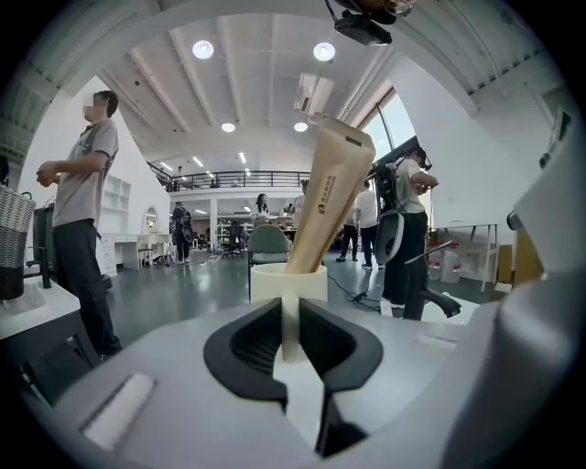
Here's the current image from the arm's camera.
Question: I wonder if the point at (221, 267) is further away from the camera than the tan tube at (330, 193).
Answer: yes

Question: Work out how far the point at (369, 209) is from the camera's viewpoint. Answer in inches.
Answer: 90.2 in

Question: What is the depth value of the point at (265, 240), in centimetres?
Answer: 131.2 cm

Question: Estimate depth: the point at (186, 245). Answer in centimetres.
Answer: 309.7 cm

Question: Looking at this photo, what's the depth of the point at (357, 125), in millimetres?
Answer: 4143 mm

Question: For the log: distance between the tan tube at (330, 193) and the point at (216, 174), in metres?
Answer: 7.190 m

